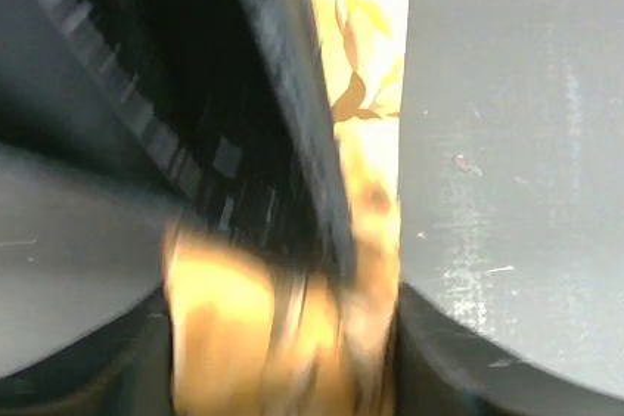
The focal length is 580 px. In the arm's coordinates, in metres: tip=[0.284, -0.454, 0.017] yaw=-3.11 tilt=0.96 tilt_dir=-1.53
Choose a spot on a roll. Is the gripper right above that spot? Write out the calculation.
Roll: at (275, 347)
Where the gripper would land: (285, 281)
Gap right in the picture ≈ 0.000 m
Gap up in the picture ≈ -0.011 m
Picture right, in the arm's axes = (cos(yaw), sin(yaw)) = (cos(-3.11), sin(-3.11)) = (-1.000, -0.032)
Picture up, in the arm's axes = (-sin(yaw), cos(yaw)) = (0.032, -1.000)
Move = gap right · picture right + gap up · picture up = 0.000 · (-1.000, -0.032) + (-0.011) · (0.032, -1.000) = (0.000, 0.011) m
Goal = tip + move = (0.284, -0.454) + (0.000, 0.011) = (0.284, -0.443) m
Distance to move = √(0.000² + 0.011²) = 0.011 m
Lined up (within 0.02 m)? 0.011 < 0.02, so yes
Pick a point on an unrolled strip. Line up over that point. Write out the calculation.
Unrolled strip: at (371, 0)
Where the gripper would land: (285, 281)
Gap right in the picture ≈ 0.022 m
Gap up in the picture ≈ 0.067 m
Picture right, in the arm's axes = (cos(yaw), sin(yaw)) = (cos(-3.11), sin(-3.11)) = (-1.000, -0.032)
Picture up, in the arm's axes = (-sin(yaw), cos(yaw)) = (0.032, -1.000)
Move = gap right · picture right + gap up · picture up = 0.022 · (-1.000, -0.032) + 0.067 · (0.032, -1.000) = (-0.020, -0.068) m
Goal = tip + move = (0.284, -0.454) + (-0.020, -0.068) = (0.264, -0.522) m
Distance to move = √((-0.020)² + (-0.068)²) = 0.071 m
Lined up before moving (within 0.02 m)? 0.071 ≥ 0.02, so no
